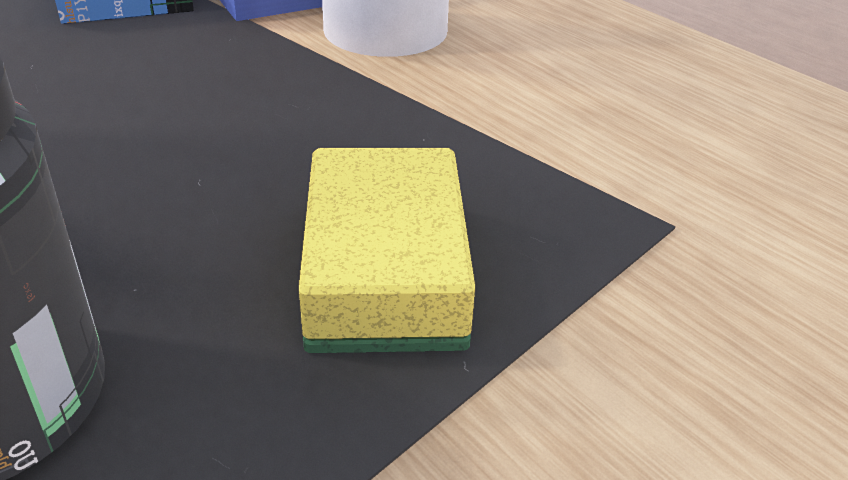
Q1. How far does the sponge @ [385, 253] lie from the point of view of this shot (mm)? No need to be exact. Use a full sentence.
A1. The z-distance from the camera to the sponge @ [385, 253] is 285 mm.

Q2. How far does the surface at [463, 322] sit from the sponge @ [385, 253] (mm)? No need to be exact. Use a full sentence.
A2. The vector from the sponge @ [385, 253] to the surface at [463, 322] has a length of 36 mm.

Q3. What is the direct line distance between the surface at [487, 54] and the surface at [829, 448] (mm)? No need to be exact. Use a full sentence.
A3. The vector from the surface at [487, 54] to the surface at [829, 448] has a length of 298 mm.

